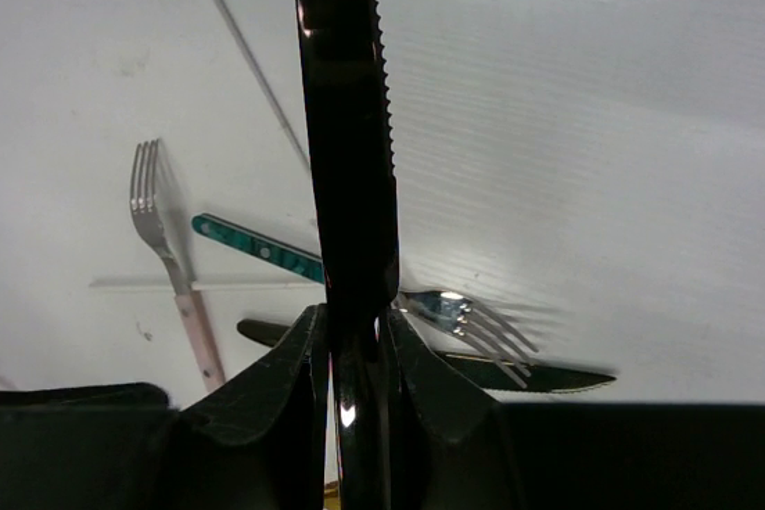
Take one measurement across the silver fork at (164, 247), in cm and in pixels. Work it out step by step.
Real size ~ 15.4 cm
Endpoints: (136, 149), (198, 366)
Apparent size = sqrt((198 - 136)**2 + (366 - 149)**2) = 226 px
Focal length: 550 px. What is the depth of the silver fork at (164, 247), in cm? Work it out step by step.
Depth = focal length * real size / apparent size = 550 * 15.4 / 226 = 37.5 cm
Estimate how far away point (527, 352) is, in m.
0.265
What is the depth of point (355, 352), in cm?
14.5
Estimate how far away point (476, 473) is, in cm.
4.0
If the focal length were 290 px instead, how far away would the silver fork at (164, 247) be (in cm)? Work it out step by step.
Depth = focal length * real size / apparent size = 290 * 15.4 / 226 = 19.8 cm
